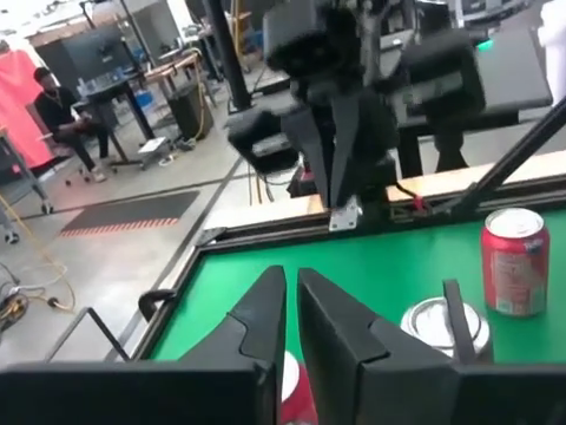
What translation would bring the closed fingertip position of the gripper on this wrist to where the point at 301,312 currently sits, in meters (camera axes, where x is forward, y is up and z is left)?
(-0.015, -0.004, -0.002)

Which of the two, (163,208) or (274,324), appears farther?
(163,208)

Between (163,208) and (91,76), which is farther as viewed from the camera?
(91,76)

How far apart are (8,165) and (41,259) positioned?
1637mm

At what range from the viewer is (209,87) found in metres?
5.476

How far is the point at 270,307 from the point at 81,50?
4.502m

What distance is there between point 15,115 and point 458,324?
17.814 ft

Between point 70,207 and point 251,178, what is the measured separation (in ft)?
7.247

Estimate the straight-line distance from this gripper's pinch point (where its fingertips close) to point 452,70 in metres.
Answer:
0.203

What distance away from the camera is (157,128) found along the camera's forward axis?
194.64 inches

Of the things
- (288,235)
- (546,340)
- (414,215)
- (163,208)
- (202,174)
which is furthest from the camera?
(202,174)

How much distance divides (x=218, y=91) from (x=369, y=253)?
208.34 inches

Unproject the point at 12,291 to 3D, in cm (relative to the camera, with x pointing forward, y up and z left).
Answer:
(276.6, -60.4, 208.2)

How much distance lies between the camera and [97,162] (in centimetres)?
462.9

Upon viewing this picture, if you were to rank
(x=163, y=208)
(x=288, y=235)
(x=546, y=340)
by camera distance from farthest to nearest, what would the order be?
(x=163, y=208) > (x=288, y=235) > (x=546, y=340)

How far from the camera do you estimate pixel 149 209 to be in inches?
129.99

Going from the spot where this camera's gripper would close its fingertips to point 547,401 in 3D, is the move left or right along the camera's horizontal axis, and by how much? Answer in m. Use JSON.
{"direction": "right", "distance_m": 0.022}

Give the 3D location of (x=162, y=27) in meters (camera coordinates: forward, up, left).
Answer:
(4.840, 2.388, 1.569)

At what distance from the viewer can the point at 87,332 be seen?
6.925 feet

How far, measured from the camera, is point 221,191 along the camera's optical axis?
3165mm

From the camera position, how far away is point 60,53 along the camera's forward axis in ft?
12.318

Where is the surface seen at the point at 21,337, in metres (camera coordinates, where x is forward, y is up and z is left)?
(2.286, -0.792, 1.661)

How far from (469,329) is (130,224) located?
3.214 metres

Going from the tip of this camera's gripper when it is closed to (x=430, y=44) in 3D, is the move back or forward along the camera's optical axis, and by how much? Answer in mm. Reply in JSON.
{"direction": "forward", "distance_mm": 133}

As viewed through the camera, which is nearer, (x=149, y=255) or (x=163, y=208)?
(x=149, y=255)

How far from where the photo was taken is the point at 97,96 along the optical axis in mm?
3947

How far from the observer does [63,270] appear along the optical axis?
2840 mm
